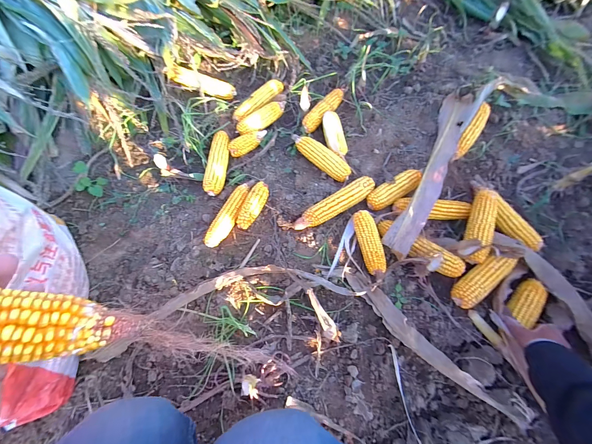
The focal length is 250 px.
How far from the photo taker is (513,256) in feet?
1.762

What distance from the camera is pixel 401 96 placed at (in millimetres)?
805

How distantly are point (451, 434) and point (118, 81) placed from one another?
1.194 m

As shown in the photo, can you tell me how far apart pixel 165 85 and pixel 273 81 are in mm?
332

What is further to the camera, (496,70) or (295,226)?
(496,70)

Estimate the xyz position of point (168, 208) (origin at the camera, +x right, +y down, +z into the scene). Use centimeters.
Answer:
(-34.0, -3.6, 67.2)

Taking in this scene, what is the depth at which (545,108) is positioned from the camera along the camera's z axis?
0.754 m

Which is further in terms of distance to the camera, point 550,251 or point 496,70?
point 496,70

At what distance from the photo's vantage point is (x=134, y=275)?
60.1 cm

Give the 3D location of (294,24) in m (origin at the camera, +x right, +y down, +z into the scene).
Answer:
(-0.004, -0.702, 0.898)

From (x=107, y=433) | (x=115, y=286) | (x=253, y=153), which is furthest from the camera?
(x=253, y=153)

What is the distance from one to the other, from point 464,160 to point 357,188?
351 millimetres

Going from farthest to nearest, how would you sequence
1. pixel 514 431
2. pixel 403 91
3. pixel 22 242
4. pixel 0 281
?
pixel 403 91, pixel 514 431, pixel 22 242, pixel 0 281

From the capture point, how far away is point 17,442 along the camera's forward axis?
480 millimetres

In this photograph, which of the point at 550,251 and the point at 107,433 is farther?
the point at 550,251

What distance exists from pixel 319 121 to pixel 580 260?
2.356 ft

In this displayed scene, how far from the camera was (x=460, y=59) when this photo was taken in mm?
873

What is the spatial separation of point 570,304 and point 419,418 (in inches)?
15.02

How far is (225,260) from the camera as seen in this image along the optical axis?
0.594 metres

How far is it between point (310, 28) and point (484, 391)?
45.13 inches

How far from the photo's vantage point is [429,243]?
1.853 ft

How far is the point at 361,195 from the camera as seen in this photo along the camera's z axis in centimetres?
62.0

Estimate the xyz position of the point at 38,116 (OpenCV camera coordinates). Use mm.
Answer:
(-758, -310, 745)
